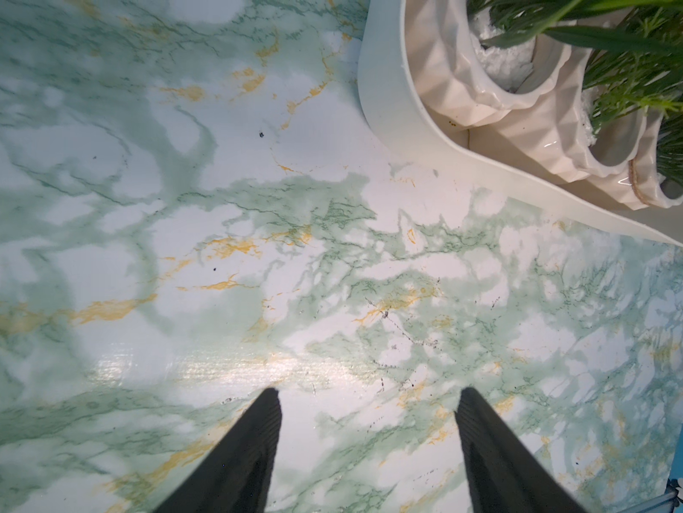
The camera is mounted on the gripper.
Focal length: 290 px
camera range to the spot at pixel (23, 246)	15.1 centimeters
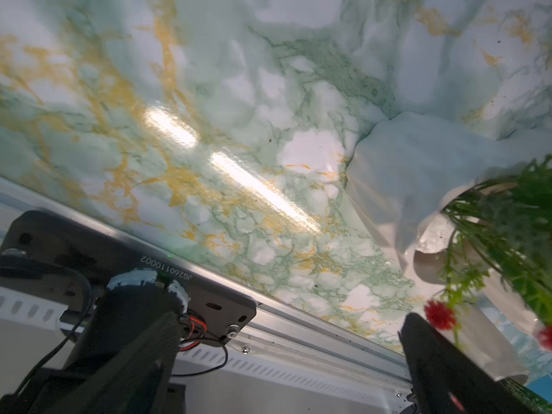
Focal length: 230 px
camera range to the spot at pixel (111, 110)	14.3 centimeters
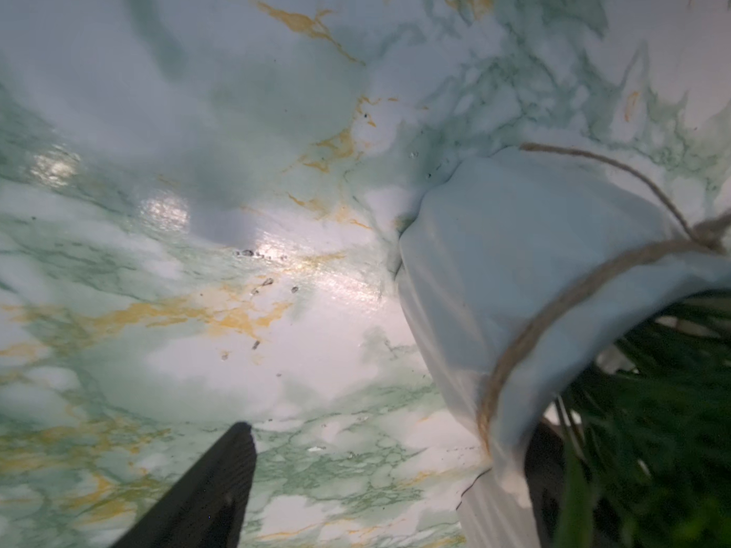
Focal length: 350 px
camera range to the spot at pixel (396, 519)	27.2 centimeters
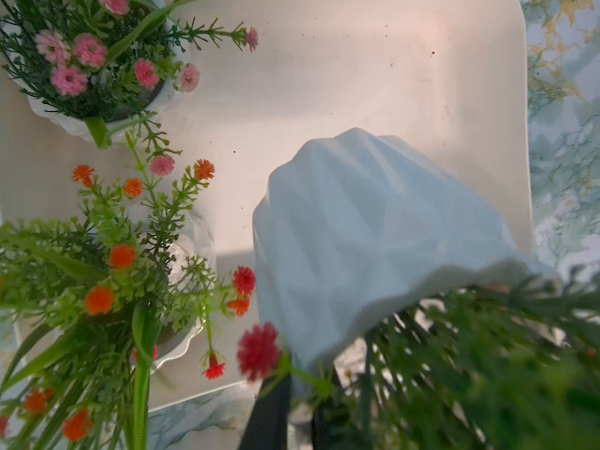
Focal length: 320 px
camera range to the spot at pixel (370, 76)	29.5 centimeters
